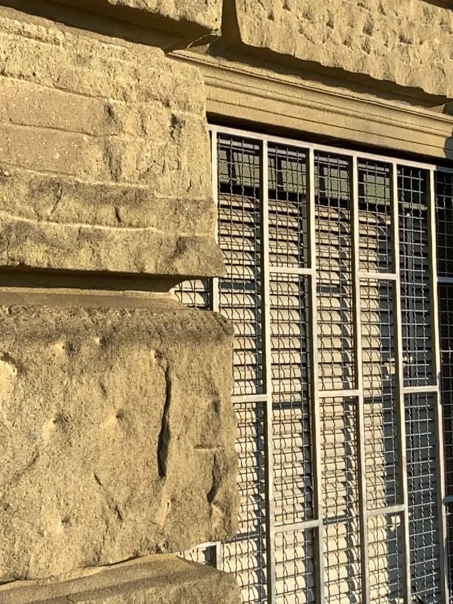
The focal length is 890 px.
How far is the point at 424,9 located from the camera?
2863 mm

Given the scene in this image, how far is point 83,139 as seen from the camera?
1.59 metres

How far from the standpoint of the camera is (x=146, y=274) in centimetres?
173

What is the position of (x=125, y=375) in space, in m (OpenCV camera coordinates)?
(-0.18, 0.13, 1.58)

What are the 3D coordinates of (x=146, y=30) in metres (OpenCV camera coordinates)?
(-0.18, -0.63, 2.02)

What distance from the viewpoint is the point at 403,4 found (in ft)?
9.18

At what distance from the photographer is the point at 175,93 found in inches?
69.6

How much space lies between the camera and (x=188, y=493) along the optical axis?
5.44 feet

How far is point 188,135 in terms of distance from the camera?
1.77m

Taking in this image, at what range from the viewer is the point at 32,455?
145cm

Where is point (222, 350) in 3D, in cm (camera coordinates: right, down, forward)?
(-1, 9, 176)

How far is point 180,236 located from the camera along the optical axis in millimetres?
1693
